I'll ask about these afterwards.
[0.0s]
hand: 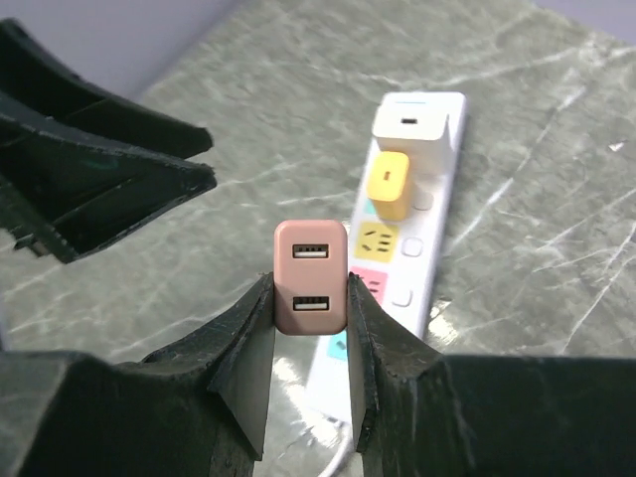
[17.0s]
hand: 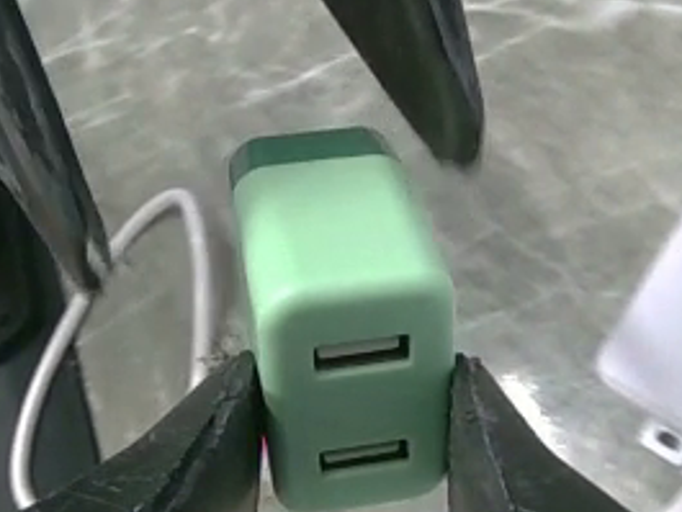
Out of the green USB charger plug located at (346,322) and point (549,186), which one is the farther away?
point (549,186)
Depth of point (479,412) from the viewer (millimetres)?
~117 millimetres
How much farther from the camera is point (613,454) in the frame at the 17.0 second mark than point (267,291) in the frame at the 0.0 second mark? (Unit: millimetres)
171 millimetres
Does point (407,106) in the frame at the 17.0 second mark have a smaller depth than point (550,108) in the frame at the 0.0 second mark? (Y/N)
Y
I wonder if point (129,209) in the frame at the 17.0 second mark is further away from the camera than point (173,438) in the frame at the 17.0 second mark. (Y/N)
Y
